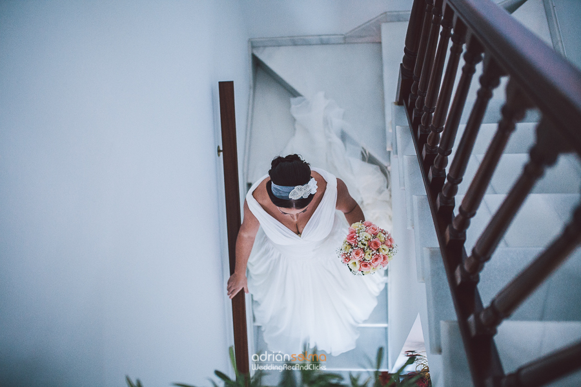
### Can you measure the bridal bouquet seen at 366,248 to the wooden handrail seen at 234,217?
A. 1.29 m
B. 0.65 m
B

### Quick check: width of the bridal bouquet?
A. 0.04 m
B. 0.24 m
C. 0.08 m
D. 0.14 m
B

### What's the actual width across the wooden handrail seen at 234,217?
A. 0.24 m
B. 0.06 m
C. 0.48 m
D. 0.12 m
B

